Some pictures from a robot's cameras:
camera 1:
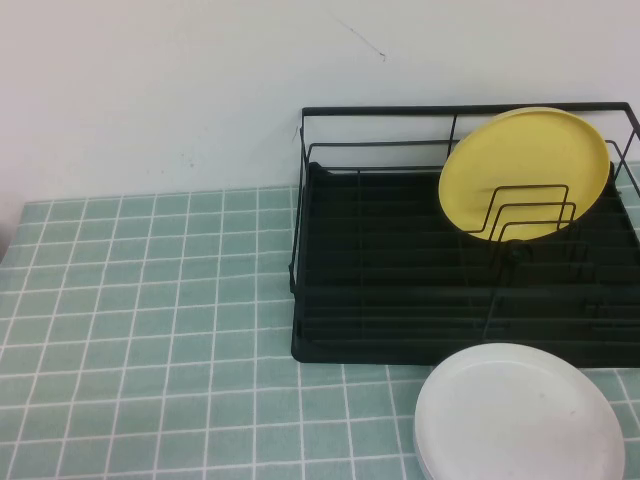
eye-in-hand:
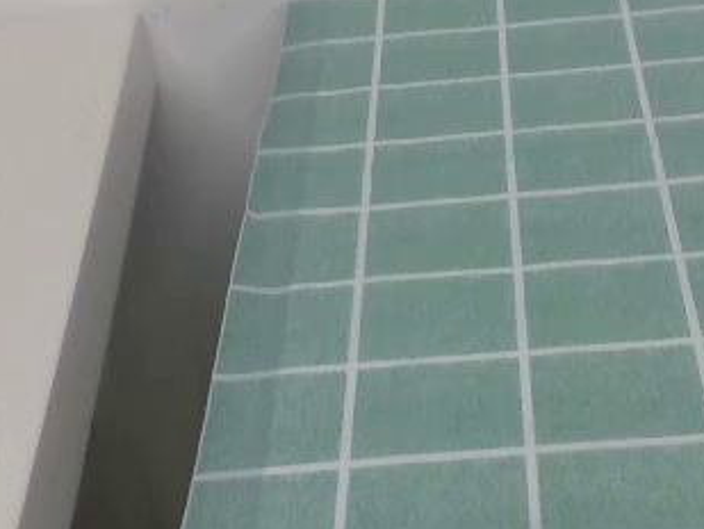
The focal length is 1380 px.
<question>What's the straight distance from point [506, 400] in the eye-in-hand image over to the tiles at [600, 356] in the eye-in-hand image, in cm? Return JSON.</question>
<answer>{"answer_cm": 2.9}</answer>
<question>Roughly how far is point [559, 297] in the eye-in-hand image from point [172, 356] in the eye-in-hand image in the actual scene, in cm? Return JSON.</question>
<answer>{"answer_cm": 25.9}</answer>
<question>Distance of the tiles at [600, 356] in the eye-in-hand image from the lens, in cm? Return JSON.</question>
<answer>{"answer_cm": 36.8}</answer>
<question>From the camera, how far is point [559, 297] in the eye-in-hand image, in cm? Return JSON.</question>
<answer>{"answer_cm": 39.3}</answer>
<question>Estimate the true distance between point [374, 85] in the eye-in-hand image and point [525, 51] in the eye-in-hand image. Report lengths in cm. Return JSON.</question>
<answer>{"answer_cm": 5.8}</answer>
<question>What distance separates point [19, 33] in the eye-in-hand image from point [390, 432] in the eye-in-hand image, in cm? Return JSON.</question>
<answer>{"answer_cm": 27.4}</answer>
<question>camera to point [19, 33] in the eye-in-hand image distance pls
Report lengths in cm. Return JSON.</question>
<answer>{"answer_cm": 55.4}</answer>
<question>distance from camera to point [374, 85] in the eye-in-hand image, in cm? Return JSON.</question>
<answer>{"answer_cm": 51.0}</answer>
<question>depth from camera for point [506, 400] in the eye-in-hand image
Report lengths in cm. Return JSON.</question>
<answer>{"answer_cm": 36.0}</answer>
